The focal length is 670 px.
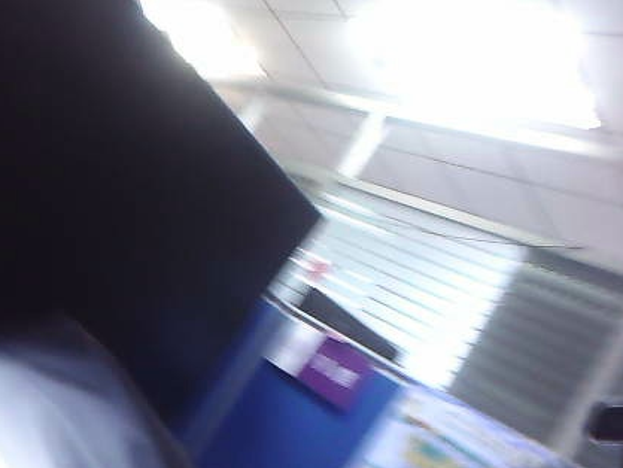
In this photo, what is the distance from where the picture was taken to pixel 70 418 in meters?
0.509

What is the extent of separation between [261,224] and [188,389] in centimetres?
23.2

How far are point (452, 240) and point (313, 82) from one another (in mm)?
1972

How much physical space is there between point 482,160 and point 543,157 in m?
0.407

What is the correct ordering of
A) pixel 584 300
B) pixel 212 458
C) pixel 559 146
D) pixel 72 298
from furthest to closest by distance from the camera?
pixel 559 146 > pixel 584 300 > pixel 212 458 > pixel 72 298

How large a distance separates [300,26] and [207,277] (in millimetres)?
3348

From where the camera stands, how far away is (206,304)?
2.725 feet

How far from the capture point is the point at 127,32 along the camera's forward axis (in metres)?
0.643

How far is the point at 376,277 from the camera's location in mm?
2829

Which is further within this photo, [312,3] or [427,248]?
[312,3]

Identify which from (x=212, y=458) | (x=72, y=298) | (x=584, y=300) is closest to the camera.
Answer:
(x=72, y=298)

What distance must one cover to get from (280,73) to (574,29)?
225.1 cm

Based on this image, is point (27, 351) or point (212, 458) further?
point (212, 458)

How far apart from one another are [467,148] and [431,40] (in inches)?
27.84

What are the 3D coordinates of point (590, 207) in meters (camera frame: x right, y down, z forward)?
(1.377, -0.131, 3.456)

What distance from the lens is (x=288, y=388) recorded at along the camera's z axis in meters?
1.014

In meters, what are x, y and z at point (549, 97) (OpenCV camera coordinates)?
(1.042, -0.602, 3.047)

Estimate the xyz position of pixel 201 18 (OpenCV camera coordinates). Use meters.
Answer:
(-0.746, -1.470, 4.542)

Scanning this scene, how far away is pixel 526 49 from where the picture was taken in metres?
2.881

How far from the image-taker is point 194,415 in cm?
96.6

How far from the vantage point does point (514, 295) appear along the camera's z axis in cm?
256.1

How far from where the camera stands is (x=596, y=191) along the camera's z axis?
3.332 meters

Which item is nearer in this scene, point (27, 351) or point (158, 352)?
point (27, 351)
